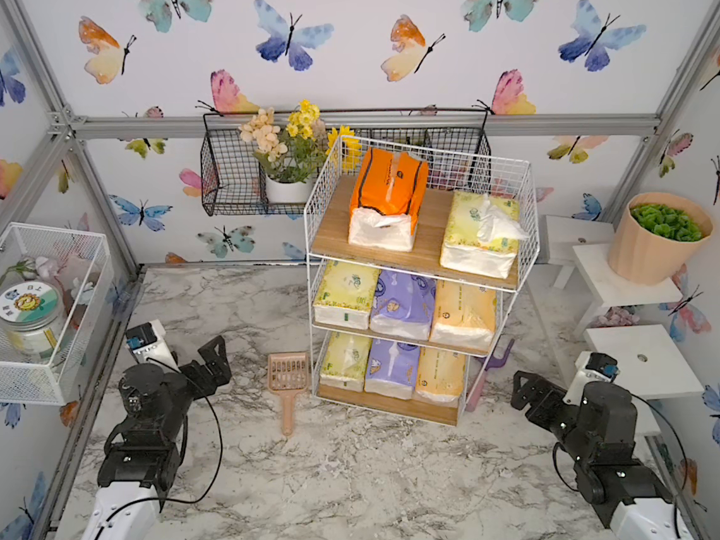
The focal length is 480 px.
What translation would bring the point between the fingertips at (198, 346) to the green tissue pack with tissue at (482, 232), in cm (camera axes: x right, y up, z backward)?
42.7, 16.3, 17.5
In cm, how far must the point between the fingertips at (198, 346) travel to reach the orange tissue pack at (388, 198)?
40.3
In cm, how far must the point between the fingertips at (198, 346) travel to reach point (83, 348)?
17.3
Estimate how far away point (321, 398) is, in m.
0.984
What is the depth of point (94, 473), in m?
0.897
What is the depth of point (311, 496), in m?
0.867
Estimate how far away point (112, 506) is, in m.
0.527
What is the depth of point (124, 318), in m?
1.161
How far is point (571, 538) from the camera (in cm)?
82.1
